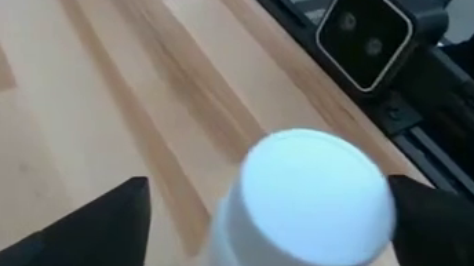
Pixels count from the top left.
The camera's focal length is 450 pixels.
Which way is the upright bottle seen at x=296, y=239 from the fingertips, left or right, and how far? Use a full sentence.
The side offset from the fingertips to the upright bottle seen at x=296, y=239 works out to 0.3cm right.
